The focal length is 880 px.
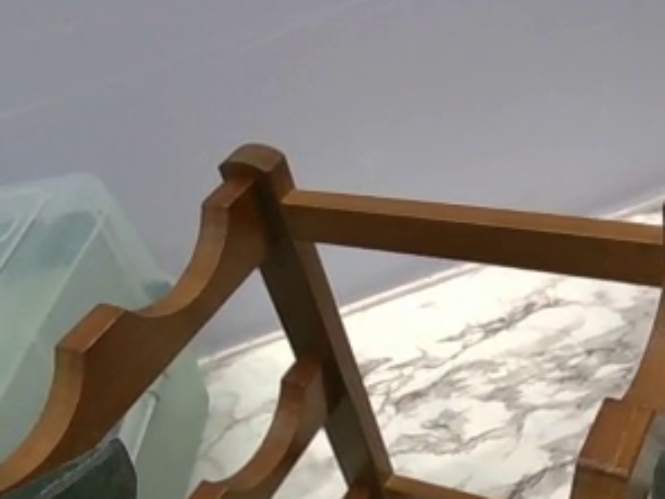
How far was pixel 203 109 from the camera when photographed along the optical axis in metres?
0.657

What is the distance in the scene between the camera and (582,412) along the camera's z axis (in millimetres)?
583

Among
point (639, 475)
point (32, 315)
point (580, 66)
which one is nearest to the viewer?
point (639, 475)

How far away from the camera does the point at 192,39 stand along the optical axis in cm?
63.2

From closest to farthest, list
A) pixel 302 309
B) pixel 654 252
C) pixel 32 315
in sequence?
pixel 654 252 < pixel 302 309 < pixel 32 315

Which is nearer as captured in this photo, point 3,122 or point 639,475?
point 639,475

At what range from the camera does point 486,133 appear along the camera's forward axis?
28.12 inches

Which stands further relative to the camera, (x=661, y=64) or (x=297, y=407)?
(x=661, y=64)

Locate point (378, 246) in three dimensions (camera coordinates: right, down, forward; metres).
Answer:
(0.021, -0.001, 0.395)

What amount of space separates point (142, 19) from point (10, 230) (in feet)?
0.553

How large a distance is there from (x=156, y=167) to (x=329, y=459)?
24.7cm

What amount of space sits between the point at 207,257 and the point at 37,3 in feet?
0.970

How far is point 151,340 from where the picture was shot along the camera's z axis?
1.165 ft

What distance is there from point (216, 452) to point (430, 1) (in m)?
0.362

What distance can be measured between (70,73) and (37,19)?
0.126ft

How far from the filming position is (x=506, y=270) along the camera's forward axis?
73.6cm

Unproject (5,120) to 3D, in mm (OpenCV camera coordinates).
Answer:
(-218, -84, 633)

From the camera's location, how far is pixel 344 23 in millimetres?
648

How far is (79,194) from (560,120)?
379 millimetres

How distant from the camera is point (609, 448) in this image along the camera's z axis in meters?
0.233

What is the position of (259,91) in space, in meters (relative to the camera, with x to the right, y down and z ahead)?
(-0.050, -0.111, 0.659)

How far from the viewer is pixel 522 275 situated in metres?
0.725
